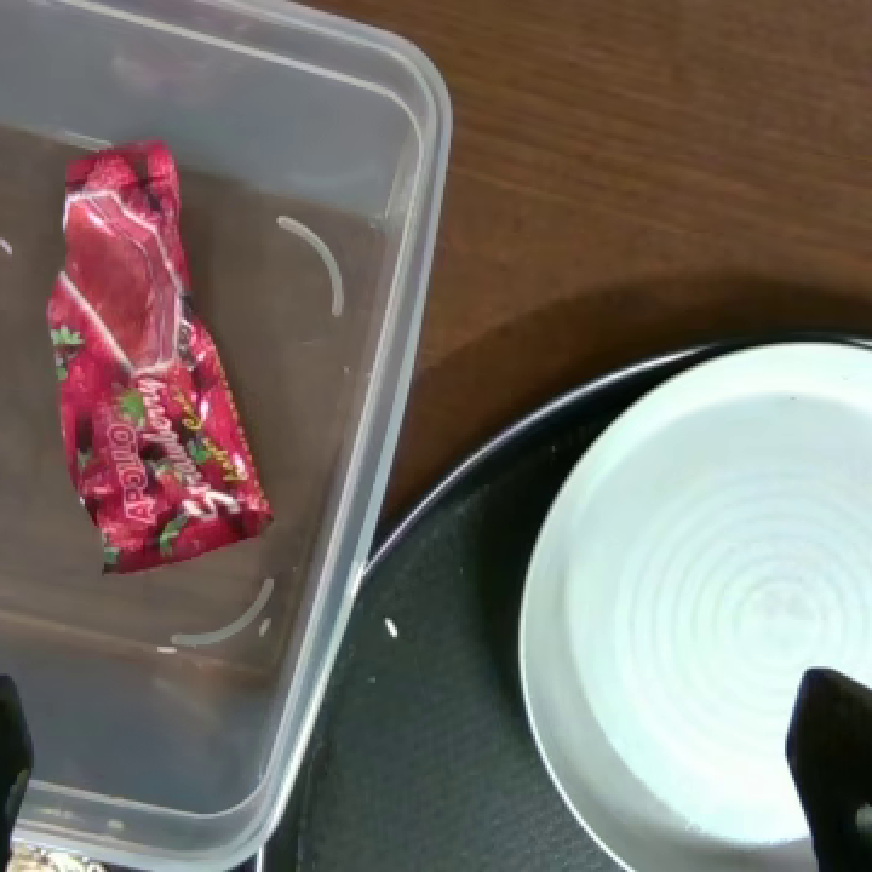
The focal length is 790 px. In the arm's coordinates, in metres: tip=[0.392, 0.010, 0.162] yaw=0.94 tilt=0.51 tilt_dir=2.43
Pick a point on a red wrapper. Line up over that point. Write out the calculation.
Red wrapper: at (158, 456)
Spot straight below the gripper: (390, 568)
Gap right in the picture ≈ -0.075 m
Gap up in the picture ≈ 0.036 m
Picture right, in the arm's axes = (cos(yaw), sin(yaw)) = (cos(0.94), sin(0.94)) = (0.590, 0.808)
Picture up, in the arm's axes = (-sin(yaw), cos(yaw)) = (-0.808, 0.590)
Move = gap right × picture right + gap up × picture up = -0.075 × (0.590, 0.808) + 0.036 × (-0.808, 0.590) = (-0.073, -0.039) m
Goal = tip + move = (0.392, 0.010) + (-0.073, -0.039) = (0.319, -0.029) m
Distance to move = √((-0.073)² + (-0.039)²) = 0.083 m
Lined up before moving (within 0.02 m)? 0.083 ≥ 0.02, so no
